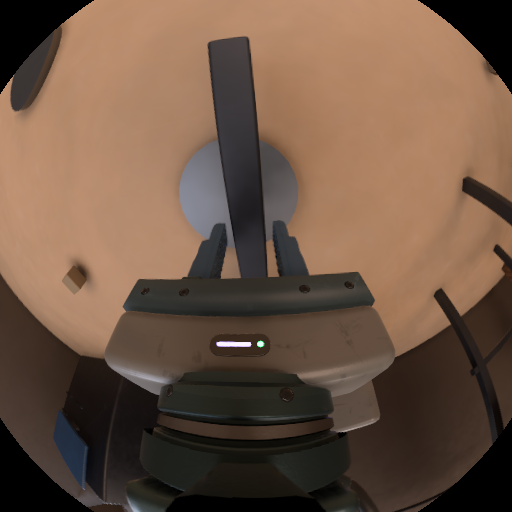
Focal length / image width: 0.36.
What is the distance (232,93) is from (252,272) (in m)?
0.153

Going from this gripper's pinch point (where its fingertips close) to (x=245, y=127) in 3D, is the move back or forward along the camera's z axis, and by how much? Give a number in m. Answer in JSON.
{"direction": "back", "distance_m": 0.064}

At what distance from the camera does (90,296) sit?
34.7 centimetres

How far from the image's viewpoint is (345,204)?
0.221 m

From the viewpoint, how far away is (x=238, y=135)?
10.2 cm

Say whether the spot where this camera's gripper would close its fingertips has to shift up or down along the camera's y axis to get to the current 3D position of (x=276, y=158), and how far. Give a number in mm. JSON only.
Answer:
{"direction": "up", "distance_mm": 81}

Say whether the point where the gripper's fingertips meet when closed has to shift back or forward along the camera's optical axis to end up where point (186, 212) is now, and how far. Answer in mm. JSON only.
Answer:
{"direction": "forward", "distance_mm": 46}

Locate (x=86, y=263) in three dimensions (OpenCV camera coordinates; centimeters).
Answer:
(-37.2, 1.6, 27.8)

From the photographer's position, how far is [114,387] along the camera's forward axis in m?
0.524

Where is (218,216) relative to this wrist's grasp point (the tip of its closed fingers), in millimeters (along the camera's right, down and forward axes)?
(-39, -25, 51)

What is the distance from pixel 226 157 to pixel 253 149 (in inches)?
0.76

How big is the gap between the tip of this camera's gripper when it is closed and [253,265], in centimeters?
3.3

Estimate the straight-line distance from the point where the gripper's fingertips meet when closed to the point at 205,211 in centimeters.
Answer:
7.8

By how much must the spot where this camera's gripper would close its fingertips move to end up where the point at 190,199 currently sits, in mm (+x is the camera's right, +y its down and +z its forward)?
(-71, -44, 36)

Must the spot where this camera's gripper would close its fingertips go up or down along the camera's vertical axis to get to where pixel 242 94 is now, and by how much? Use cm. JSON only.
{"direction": "up", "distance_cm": 8.1}

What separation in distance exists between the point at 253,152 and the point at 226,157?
19 mm

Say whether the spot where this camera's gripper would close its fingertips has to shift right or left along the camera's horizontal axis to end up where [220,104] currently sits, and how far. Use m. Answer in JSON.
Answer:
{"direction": "left", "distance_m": 0.017}

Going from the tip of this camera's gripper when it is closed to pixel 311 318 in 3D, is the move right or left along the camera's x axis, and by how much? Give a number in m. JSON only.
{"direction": "right", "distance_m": 0.025}

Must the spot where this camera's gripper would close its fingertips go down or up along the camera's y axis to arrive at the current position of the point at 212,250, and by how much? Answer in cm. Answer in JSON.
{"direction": "down", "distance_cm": 1.8}

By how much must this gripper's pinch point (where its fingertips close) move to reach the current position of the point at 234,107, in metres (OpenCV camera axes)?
(-0.008, -0.073, -0.073)
